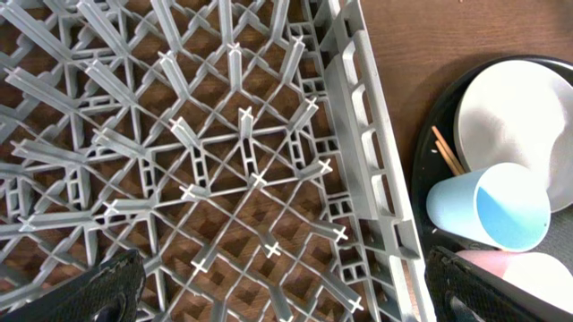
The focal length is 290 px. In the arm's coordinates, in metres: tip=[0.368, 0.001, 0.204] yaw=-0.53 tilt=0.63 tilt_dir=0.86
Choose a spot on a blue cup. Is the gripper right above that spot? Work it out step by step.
Blue cup: at (492, 210)
Spot straight below the gripper: (260, 227)
Offset right in the image ≈ 0.237 m
Offset up in the image ≈ 0.017 m
Image right, in the arm's axes = (cos(yaw), sin(yaw)) = (cos(-0.53), sin(-0.53)) = (0.863, -0.506)
Image up, in the arm's axes = (-sin(yaw), cos(yaw)) = (0.506, 0.863)
Move = offset right × image right + offset up × image up = 0.237 × (0.863, -0.506) + 0.017 × (0.506, 0.863) = (0.213, -0.105) m
New position = tip + move = (0.368, 0.001) + (0.213, -0.105) = (0.581, -0.104) m
Distance to move = √(0.213² + (-0.105)²) = 0.237 m
Lined up (within 0.02 m)? 0.237 ≥ 0.02, so no
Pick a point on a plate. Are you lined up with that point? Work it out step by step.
Plate: at (509, 116)
Spot straight below the gripper: (260, 227)
Offset right in the image ≈ 0.311 m
Offset up in the image ≈ 0.135 m
Image right, in the arm's axes = (cos(yaw), sin(yaw)) = (cos(-0.53), sin(-0.53)) = (0.863, -0.506)
Image up, in the arm's axes = (-sin(yaw), cos(yaw)) = (0.506, 0.863)
Move = offset right × image right + offset up × image up = 0.311 × (0.863, -0.506) + 0.135 × (0.506, 0.863) = (0.337, -0.041) m
New position = tip + move = (0.368, 0.001) + (0.337, -0.041) = (0.705, -0.040) m
Distance to move = √(0.337² + (-0.041)²) = 0.339 m
Lined up (within 0.02 m)? 0.339 ≥ 0.02, so no
